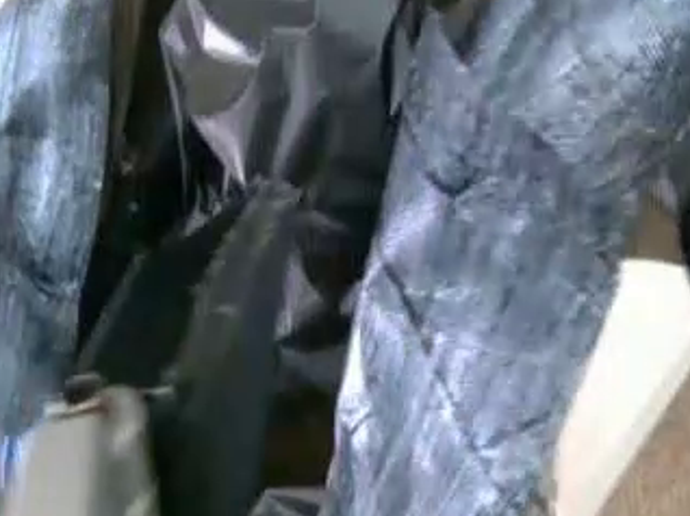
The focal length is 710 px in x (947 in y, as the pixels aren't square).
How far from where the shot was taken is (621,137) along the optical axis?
0.391 feet

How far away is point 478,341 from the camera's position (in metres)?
0.126

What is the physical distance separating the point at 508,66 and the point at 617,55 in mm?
19

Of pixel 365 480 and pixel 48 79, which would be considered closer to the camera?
pixel 365 480

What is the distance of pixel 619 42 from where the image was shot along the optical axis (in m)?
0.118

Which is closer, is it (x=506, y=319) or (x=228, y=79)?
(x=506, y=319)

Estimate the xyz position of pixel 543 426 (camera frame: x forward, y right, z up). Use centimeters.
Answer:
(12.6, 3.6, -2.3)

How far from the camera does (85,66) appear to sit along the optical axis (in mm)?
204

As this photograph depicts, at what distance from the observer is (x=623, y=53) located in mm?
118

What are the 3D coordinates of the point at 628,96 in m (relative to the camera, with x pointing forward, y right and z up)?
(0.118, 0.049, 0.021)

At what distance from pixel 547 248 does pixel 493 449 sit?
0.029m

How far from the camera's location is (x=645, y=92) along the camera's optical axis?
118 mm

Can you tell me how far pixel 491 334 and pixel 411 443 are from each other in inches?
0.90

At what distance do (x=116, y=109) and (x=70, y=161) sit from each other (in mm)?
20

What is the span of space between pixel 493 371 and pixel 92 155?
0.141 metres

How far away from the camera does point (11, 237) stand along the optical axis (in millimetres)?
229

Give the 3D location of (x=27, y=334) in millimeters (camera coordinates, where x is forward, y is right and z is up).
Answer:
(237, -103, -19)

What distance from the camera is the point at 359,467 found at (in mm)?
142

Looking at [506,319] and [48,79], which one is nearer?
[506,319]

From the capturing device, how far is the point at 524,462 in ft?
0.417
